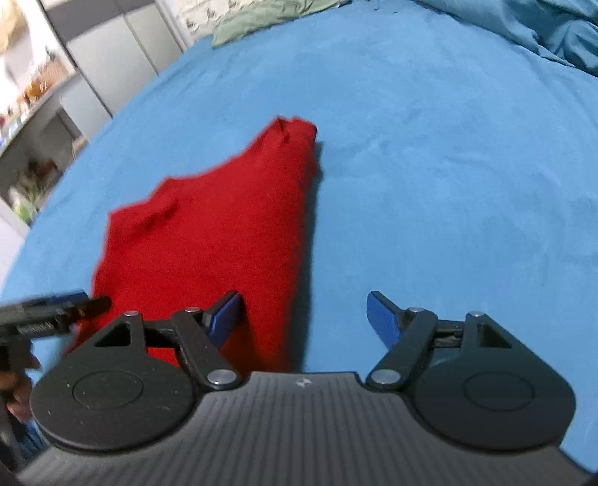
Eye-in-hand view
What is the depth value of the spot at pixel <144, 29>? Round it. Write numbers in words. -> One hundred eleven centimetres.
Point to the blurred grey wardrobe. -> <108, 60>
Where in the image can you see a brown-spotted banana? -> No brown-spotted banana in this image.
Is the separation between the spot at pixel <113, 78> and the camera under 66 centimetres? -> No.
